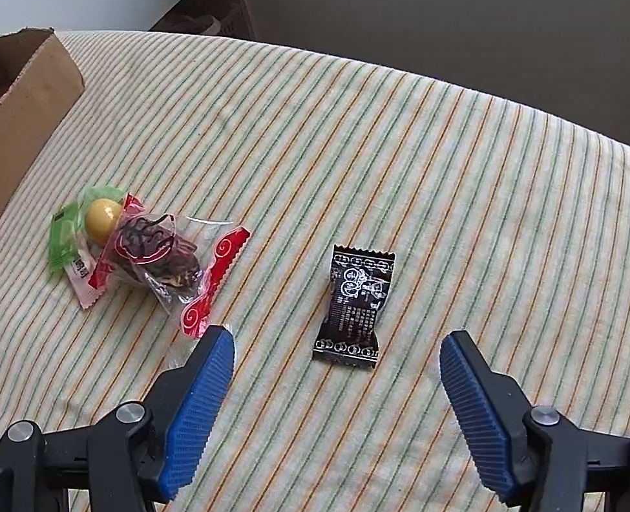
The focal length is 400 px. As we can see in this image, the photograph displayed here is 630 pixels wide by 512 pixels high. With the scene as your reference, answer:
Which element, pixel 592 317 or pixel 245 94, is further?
pixel 245 94

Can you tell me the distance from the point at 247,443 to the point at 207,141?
172mm

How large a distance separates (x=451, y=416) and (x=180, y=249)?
142mm

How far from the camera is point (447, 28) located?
58.6 centimetres

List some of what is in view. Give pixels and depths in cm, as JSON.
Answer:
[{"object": "cardboard box", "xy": [28, 116], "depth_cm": 22.9}, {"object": "yellow ball candy", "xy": [103, 216], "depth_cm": 20.3}, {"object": "black sachet", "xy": [355, 304], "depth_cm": 17.2}]

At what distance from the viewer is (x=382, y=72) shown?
9.12 inches

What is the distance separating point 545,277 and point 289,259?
0.127 m

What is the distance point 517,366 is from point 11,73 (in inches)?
19.71

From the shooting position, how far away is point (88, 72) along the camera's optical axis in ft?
0.934

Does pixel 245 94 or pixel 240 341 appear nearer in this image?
pixel 240 341

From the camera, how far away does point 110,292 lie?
0.201 meters

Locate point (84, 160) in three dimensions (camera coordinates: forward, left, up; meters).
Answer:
(0.242, 0.165, 0.065)

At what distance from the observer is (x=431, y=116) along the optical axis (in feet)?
0.702

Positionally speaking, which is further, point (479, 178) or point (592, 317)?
point (479, 178)

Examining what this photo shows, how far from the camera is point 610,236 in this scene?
0.562 ft

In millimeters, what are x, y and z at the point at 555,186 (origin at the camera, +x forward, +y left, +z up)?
(187, -132, 37)

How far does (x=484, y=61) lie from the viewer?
2.006 ft

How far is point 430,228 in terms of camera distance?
189 mm
